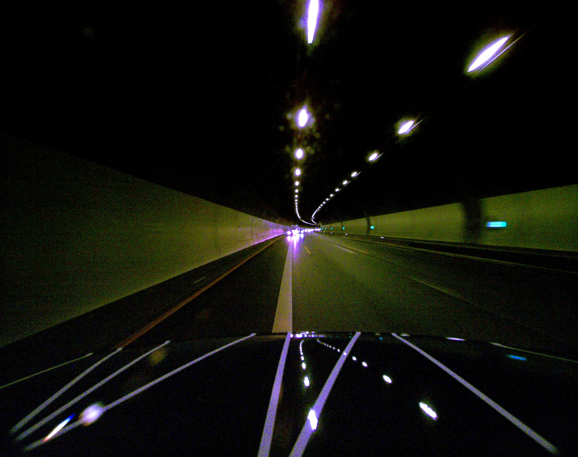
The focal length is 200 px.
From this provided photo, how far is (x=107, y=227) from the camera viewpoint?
15.4 feet

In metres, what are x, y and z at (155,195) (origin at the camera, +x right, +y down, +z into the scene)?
(-4.06, -1.05, 6.11)

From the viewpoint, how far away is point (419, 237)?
19924 millimetres

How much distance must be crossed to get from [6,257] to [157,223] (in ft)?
11.3

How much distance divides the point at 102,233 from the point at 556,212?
17.6 m

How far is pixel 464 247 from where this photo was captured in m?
14.3

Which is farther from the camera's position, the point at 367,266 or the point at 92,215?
the point at 367,266

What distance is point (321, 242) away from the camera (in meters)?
24.1

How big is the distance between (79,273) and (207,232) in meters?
6.22

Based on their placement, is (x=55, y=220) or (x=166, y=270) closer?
(x=55, y=220)

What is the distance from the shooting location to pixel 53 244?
11.9 feet

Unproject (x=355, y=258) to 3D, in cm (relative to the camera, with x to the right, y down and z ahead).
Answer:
(360, 152, 1117)

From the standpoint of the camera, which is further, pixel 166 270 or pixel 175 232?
pixel 175 232

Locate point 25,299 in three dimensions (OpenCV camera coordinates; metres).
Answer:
(-4.15, 1.07, 3.18)

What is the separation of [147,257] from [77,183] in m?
2.61

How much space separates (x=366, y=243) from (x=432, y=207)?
629cm

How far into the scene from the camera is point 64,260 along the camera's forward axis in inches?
149

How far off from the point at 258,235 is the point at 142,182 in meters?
18.9

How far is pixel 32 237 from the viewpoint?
11.0 ft

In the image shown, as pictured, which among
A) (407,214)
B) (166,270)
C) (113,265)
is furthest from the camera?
(407,214)

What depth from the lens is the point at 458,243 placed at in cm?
1508

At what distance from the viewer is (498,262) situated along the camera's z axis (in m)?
7.09

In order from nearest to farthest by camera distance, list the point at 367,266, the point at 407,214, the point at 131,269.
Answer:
the point at 131,269 → the point at 367,266 → the point at 407,214
